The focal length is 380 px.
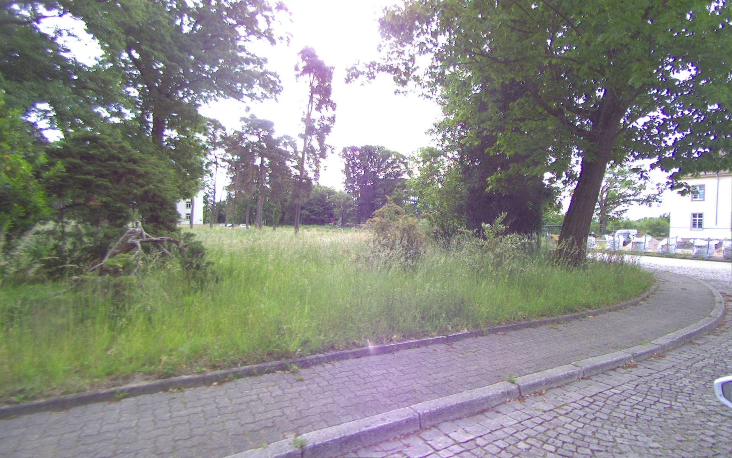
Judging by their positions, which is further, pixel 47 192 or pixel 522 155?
pixel 522 155

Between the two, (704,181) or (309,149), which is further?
(704,181)

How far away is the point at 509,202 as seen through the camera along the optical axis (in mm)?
16022

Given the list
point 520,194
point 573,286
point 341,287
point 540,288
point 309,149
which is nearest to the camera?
point 341,287

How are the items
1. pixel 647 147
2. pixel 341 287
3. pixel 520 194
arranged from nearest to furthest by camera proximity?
pixel 341 287
pixel 647 147
pixel 520 194

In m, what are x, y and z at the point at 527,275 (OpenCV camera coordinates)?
(3.24, 0.86, 7.65)

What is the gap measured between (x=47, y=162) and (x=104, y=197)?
132 cm

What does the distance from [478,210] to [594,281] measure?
7.85m

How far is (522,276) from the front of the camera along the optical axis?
26.5ft

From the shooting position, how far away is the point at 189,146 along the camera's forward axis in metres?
33.1

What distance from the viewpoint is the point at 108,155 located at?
920 cm

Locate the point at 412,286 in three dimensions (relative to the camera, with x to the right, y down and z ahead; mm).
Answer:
(734, 875, 6278)

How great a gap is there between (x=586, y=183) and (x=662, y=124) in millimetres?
2356

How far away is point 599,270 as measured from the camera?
994 centimetres

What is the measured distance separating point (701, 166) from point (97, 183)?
1516cm

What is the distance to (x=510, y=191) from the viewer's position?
15699 mm

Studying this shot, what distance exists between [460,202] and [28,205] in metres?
14.5

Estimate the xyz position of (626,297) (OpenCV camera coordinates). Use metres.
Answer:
(5.58, 1.37, 8.12)

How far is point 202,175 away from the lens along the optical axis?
31.5 m

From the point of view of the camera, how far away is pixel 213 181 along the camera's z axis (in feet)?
225

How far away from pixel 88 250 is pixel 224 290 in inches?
210

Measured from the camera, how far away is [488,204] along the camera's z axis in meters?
15.8
